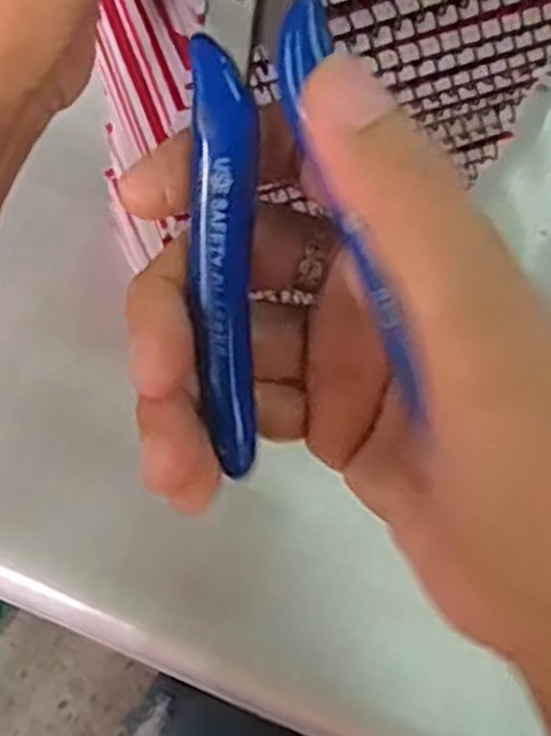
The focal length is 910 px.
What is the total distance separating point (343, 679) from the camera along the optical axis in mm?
390

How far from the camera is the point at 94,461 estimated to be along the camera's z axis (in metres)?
0.406

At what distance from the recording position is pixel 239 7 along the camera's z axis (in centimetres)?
18.2

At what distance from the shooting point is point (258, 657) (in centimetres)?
39.1

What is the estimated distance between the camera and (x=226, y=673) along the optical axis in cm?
38.9

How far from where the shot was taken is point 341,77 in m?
0.168

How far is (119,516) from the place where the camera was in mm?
403

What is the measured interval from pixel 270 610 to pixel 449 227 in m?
0.266

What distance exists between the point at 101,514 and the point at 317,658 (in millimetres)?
109

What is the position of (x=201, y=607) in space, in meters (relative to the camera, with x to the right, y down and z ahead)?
(-0.033, 0.099, 0.393)

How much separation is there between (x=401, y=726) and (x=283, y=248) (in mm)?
246

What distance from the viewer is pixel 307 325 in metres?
0.215

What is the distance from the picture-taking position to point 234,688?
388 mm

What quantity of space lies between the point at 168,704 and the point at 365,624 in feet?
0.798

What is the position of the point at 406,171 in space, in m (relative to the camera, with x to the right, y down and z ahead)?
(0.023, -0.036, 0.165)

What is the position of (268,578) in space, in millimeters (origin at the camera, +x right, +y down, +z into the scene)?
(-4, 88, 397)
